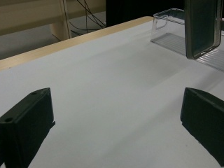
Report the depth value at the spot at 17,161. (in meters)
0.063

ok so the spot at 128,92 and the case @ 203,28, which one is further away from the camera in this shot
spot at 128,92

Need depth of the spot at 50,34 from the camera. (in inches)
86.2

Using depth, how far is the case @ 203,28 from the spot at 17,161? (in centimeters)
26.1

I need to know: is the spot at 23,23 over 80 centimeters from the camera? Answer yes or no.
yes

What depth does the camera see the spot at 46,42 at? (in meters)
1.975

